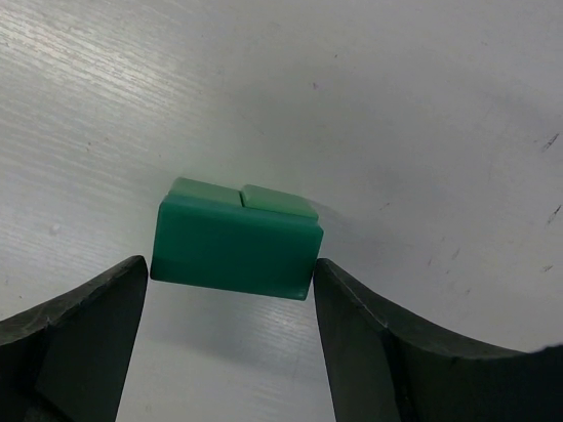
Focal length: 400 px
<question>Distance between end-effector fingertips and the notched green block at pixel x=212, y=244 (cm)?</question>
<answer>1.3 centimeters</answer>
